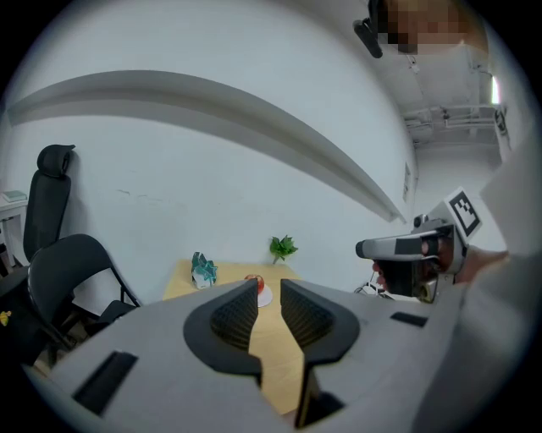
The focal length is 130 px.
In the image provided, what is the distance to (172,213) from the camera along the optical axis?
495 mm

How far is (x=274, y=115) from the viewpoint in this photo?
0.493m

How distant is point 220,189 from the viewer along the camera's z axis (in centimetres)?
56.6

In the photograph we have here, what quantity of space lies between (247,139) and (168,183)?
0.424 meters

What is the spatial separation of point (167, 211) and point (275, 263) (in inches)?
25.64

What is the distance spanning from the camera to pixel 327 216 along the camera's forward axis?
881 millimetres

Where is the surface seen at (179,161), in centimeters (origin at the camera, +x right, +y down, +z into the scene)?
(-39.7, -24.3, 46.9)

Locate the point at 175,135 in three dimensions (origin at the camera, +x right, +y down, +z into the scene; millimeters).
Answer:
(-420, -362, 434)

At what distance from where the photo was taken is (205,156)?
510 millimetres

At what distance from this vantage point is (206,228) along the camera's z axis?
0.571 metres

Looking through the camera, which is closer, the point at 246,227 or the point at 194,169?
the point at 194,169

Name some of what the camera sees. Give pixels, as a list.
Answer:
- tabletop (275, 356)

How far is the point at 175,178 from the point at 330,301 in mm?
650

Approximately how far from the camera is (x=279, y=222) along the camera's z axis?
28.57 inches

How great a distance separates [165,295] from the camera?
0.310 meters

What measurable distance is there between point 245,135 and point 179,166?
340mm

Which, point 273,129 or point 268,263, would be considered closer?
point 273,129

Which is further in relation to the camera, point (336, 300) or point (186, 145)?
point (186, 145)
